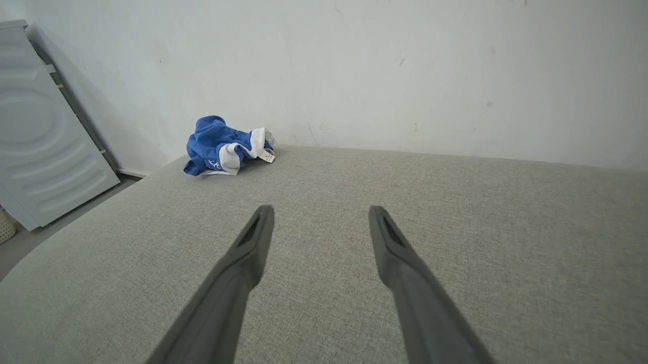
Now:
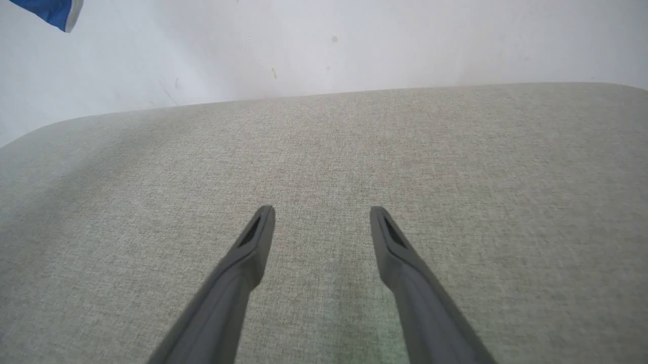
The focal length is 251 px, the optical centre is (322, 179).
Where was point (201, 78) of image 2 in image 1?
[344, 124]
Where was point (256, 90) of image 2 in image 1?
[393, 140]
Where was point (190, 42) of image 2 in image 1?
[345, 94]
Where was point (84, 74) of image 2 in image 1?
[248, 108]
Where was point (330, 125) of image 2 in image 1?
[510, 199]
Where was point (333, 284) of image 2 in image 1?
out of view
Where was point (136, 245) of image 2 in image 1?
[356, 287]
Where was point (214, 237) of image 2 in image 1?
hidden
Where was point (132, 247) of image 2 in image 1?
[353, 288]
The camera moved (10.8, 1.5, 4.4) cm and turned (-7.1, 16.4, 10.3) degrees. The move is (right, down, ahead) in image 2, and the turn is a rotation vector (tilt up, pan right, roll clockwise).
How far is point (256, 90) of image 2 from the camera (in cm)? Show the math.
Match in image 1: (393, 140)
Lens distortion: small
Corrected for the turn = (393, 140) rotated by (7.1, -16.4, -10.3) degrees = (310, 104)
Parallax in x = 310 - 256 = 54 px
Pixels from centre = 310 - 322 = -12 px
Depth = (focal length * move right - pixels from centre * move ahead) / parallax = (251 * 10.8 - (-12) * 4.4) / 54 = (2710.8 - (-52.8)) / 54 = 2763.6 / 54 = 51.2 cm
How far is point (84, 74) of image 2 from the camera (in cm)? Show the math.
Match in image 1: (248, 108)
Lens distortion: too large to triangulate
Depth by eye ~ 56.2 cm
